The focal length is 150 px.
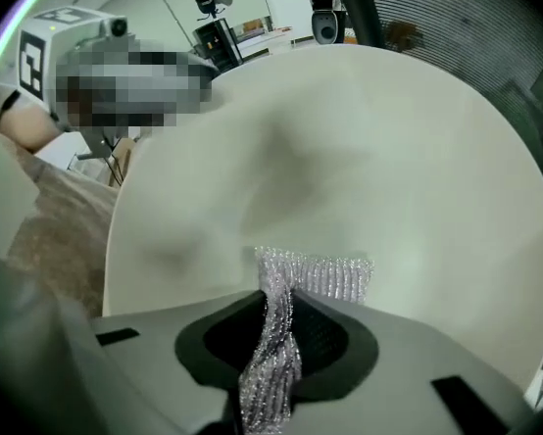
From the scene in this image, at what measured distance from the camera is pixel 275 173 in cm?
11.7

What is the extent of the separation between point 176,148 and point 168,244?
0.258ft

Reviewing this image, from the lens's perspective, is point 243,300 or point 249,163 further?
point 249,163

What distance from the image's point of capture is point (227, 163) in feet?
0.37

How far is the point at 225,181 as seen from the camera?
0.371ft

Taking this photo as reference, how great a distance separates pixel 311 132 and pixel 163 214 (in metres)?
0.14

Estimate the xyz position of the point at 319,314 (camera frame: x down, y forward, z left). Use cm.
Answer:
(5.4, 7.1, -2.6)

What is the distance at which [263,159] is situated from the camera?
116 millimetres

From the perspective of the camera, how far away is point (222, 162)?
112 mm

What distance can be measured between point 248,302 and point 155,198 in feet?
0.35

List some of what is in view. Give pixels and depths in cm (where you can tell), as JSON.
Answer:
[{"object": "scrubber", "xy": [314, 276]}, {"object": "pan", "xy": [363, 149], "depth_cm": 11.7}]

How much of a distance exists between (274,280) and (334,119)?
15.2 centimetres

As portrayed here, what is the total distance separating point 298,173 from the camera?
11.8 cm

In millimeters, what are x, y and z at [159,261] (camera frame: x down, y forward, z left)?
(35, 105, 93)

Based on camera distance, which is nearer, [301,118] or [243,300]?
[243,300]

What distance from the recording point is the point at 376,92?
96mm

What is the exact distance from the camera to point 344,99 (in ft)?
0.36

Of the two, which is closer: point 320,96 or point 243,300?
point 243,300
